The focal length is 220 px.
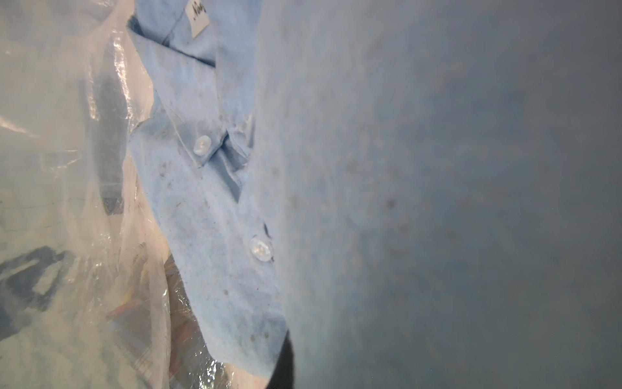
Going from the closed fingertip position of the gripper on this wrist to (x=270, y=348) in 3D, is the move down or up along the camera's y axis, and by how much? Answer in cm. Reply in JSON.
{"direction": "down", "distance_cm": 2.5}

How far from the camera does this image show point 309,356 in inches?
2.57

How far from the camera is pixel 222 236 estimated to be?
0.124m

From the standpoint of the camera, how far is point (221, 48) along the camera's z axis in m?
0.104

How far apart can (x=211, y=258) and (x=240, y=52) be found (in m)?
0.104

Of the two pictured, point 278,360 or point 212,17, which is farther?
point 212,17

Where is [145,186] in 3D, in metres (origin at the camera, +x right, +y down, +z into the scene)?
(-0.128, -0.004, 0.171)

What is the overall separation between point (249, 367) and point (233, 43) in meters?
0.161

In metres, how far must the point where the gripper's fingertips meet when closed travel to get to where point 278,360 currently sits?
0.032

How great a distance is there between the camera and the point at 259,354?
0.387 feet

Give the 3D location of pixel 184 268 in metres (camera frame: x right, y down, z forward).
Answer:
(-0.084, 0.049, 0.148)

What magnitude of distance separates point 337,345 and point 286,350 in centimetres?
1.6

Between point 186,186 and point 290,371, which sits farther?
point 186,186

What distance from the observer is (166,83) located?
0.138 m

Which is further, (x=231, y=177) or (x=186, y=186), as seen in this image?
(x=186, y=186)

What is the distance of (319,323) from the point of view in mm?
71

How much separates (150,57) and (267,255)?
143 mm

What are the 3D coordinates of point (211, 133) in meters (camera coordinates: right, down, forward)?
(-0.054, -0.030, 0.122)

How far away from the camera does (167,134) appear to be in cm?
15.5

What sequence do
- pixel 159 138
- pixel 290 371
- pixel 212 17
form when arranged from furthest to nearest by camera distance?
pixel 159 138, pixel 212 17, pixel 290 371

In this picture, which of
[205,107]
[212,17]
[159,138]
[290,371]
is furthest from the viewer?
[159,138]

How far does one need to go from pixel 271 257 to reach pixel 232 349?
0.076 meters

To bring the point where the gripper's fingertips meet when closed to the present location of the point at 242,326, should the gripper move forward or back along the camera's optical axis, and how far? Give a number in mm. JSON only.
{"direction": "forward", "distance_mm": 27}

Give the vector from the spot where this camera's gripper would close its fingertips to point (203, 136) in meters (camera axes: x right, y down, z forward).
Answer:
(-0.060, -0.080, 0.030)

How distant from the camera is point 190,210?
0.460ft

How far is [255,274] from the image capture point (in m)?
0.110
